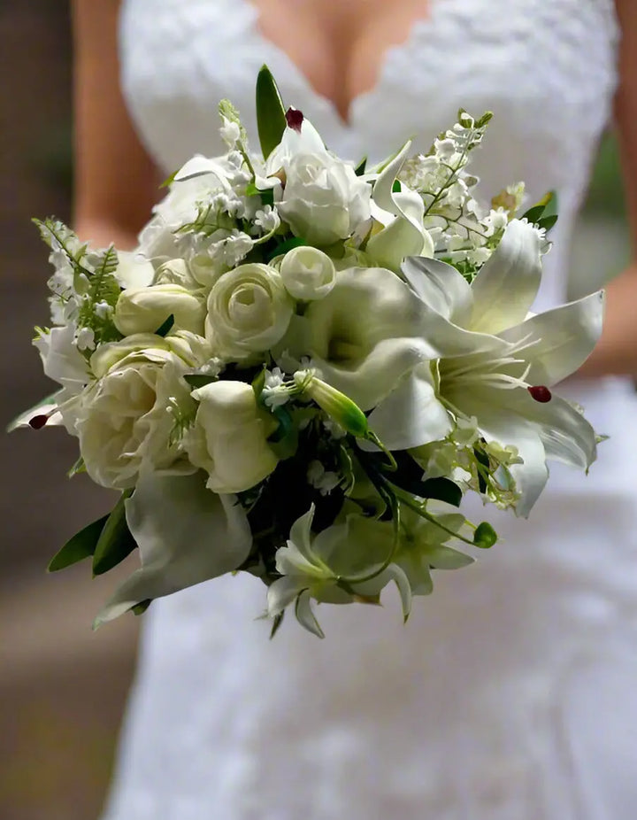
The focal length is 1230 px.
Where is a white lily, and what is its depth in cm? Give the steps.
Location: (505, 359)
Endpoints: (484, 266), (537, 497)
Size in pixels = √((537 - 484)² + (497 - 266)²) = 237 px
Actual size ≈ 11.0 cm
Depth = focal length · actual size / size in pixels = 1230 · 11.0 / 237 = 57.1 cm
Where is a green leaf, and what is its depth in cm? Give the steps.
Location: (269, 112)
Endpoints: (266, 65), (266, 158)
Size in pixels = 158 - 65 = 93 px
Actual size ≈ 4.7 cm
Depth = focal length · actual size / size in pixels = 1230 · 4.7 / 93 = 62.2 cm
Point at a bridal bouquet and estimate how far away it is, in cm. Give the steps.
Location: (310, 369)
Endpoints: (19, 422), (598, 294)
Size in pixels = √((598 - 19)² + (422 - 294)²) = 593 px
Actual size ≈ 27.7 cm
Depth = focal length · actual size / size in pixels = 1230 · 27.7 / 593 = 57.5 cm
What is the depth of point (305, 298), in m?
0.55
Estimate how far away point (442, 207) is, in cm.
62.3
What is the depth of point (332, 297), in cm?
56.3
